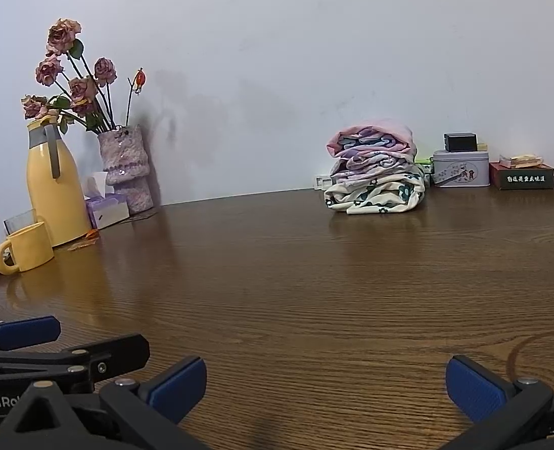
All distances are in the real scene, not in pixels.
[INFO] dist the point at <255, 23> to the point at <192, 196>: 473 millimeters
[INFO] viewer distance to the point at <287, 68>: 783 millimeters
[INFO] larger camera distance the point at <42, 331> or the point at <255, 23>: the point at <255, 23>
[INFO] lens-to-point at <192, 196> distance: 999 millimeters
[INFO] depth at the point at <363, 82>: 720 millimeters
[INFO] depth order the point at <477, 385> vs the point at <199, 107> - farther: the point at <199, 107>
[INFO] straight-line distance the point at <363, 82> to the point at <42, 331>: 701 millimeters
